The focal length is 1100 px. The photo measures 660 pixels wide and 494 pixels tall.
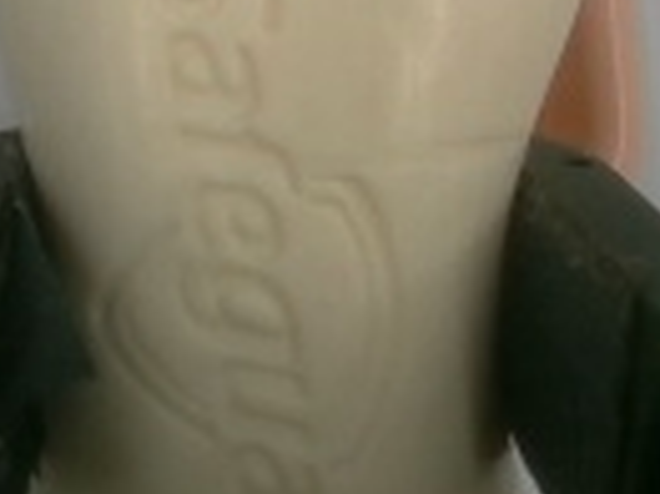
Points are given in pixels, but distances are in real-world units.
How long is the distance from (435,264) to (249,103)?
2.0 centimetres

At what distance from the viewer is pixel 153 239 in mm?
84

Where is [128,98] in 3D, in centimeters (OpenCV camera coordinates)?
(-1.5, -1.1, 8.2)

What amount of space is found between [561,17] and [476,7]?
0.01 m

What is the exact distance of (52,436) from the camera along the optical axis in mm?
91

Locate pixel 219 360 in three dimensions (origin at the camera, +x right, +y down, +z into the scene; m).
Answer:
(-0.009, 0.009, 0.086)

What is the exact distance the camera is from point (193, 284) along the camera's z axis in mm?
85

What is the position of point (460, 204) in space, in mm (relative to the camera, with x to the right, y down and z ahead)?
(10, -4, 89)

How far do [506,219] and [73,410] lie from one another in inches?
1.55

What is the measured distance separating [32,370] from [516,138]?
43mm

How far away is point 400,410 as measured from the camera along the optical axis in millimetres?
89

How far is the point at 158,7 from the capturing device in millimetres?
80

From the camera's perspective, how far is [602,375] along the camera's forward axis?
0.08 meters

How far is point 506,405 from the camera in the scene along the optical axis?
97mm

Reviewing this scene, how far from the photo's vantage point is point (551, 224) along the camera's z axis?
0.09 m

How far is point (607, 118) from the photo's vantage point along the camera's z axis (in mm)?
184
